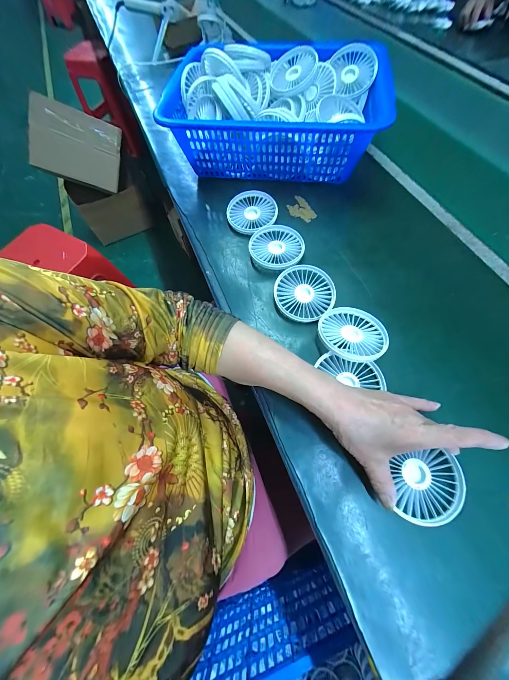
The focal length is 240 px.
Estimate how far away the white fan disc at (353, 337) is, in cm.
32.4
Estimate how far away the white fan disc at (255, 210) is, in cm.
42.9
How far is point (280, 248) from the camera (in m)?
0.388
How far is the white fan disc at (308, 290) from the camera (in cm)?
35.9
